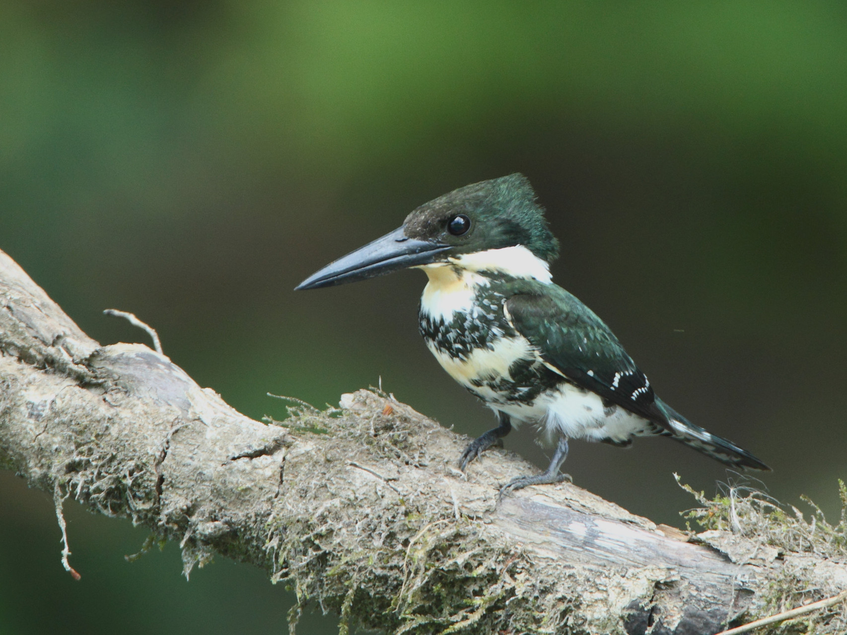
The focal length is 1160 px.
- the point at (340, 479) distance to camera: 35 centimetres
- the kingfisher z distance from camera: 38 centimetres
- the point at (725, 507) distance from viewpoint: 35 centimetres
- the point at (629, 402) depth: 40 centimetres
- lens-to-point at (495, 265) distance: 40 centimetres
